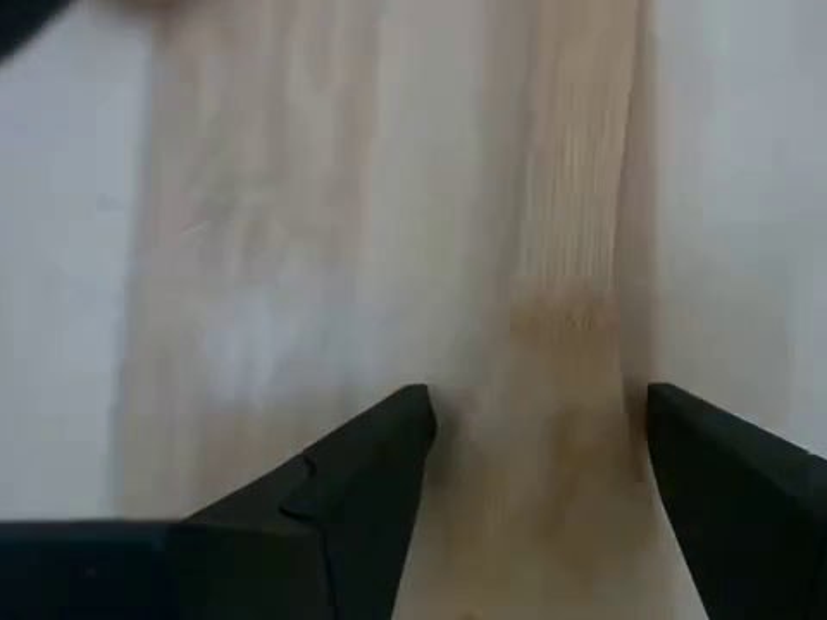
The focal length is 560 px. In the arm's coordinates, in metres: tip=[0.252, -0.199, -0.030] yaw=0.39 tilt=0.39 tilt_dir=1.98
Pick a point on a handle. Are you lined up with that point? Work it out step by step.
Handle: at (536, 407)
Spot straight below the gripper: (537, 412)
Gap right in the picture ≈ 0.000 m
Gap up in the picture ≈ 0.002 m
Picture right, in the arm's axes = (cos(yaw), sin(yaw)) = (cos(0.39), sin(0.39)) = (0.925, 0.380)
Picture up, in the arm's axes = (-sin(yaw), cos(yaw)) = (-0.380, 0.925)
Move = gap right · picture right + gap up · picture up = 0.000 · (0.925, 0.380) + 0.002 · (-0.380, 0.925) = (-0.001, 0.002) m
Target = tip + move = (0.252, -0.199) + (-0.001, 0.002) = (0.251, -0.197) m
Length of the move = √((-0.001)² + 0.002²) = 0.002 m
Lined up (within 0.02 m)? 0.002 < 0.02, so yes
